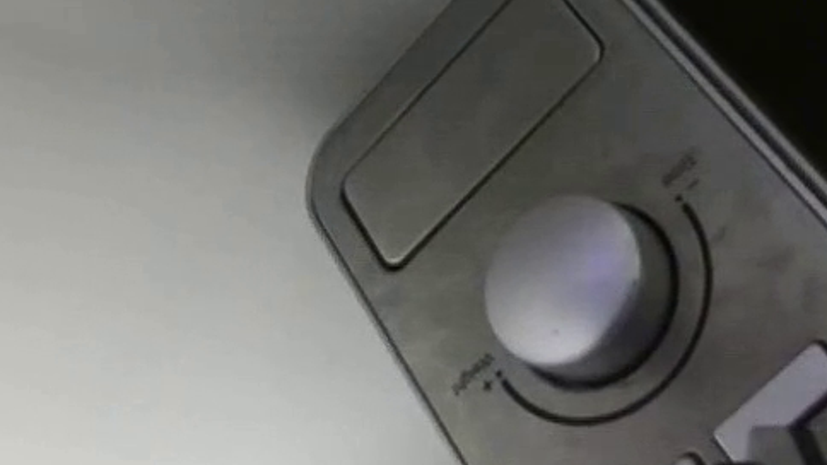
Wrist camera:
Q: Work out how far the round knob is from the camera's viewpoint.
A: 191 mm
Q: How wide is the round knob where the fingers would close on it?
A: 31 mm
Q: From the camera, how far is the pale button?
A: 181 mm
